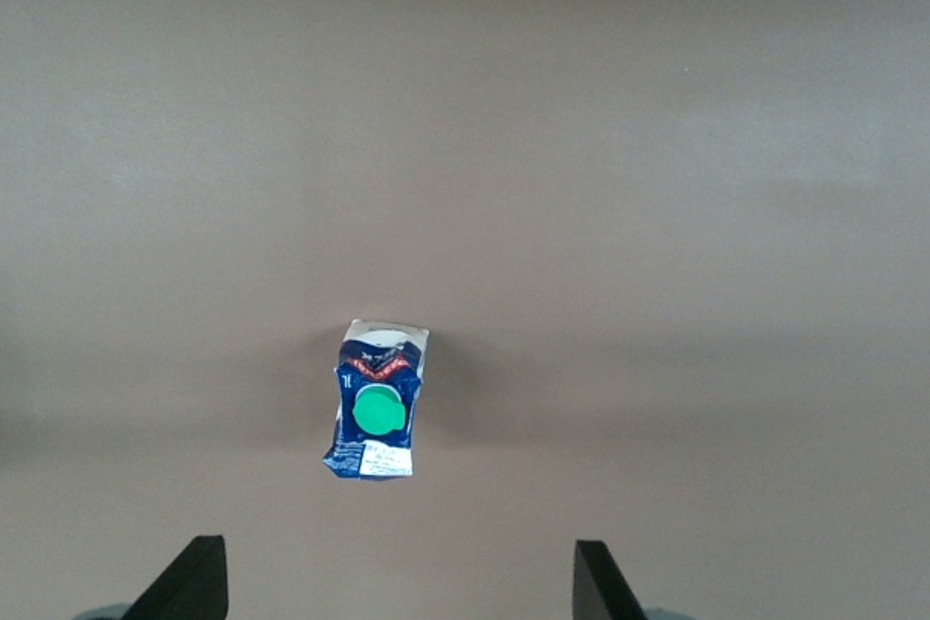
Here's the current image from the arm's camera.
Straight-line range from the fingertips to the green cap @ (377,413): 23 centimetres.
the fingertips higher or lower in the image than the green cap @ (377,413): Lower.
